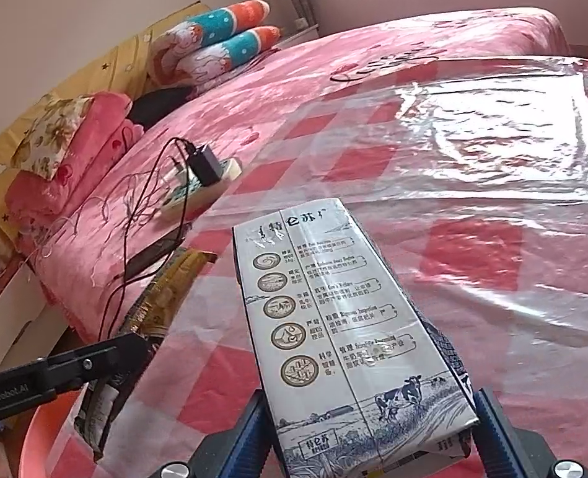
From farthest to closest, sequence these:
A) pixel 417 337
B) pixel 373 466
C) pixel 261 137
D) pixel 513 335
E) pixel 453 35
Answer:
1. pixel 453 35
2. pixel 261 137
3. pixel 513 335
4. pixel 417 337
5. pixel 373 466

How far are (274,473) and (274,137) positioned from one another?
0.414 m

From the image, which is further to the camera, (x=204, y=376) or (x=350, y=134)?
(x=350, y=134)

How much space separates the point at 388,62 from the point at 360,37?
0.687 m

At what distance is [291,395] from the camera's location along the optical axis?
0.331 feet

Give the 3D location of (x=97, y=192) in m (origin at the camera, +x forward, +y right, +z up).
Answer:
(1.419, -0.813, 0.215)

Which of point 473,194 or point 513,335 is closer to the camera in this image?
point 513,335

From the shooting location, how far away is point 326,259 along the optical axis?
0.148 metres

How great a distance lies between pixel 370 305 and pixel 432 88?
1.211ft

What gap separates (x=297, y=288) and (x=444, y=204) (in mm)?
144

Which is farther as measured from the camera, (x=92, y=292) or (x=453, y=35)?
(x=453, y=35)

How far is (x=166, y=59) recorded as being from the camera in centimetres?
195.1

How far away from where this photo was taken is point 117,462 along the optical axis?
197 mm

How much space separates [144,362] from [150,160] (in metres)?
1.223

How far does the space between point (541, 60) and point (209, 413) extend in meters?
0.490

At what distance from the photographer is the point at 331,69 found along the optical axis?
107.7 cm

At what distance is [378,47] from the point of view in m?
1.144

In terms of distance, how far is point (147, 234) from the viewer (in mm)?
736

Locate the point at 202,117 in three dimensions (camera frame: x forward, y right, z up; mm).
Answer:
(1369, -358, 459)

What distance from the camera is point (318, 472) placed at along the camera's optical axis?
0.271ft

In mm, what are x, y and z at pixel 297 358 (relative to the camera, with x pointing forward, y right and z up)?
(111, 0, -35)

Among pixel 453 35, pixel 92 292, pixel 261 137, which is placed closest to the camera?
pixel 92 292

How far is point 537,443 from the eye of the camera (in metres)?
0.070
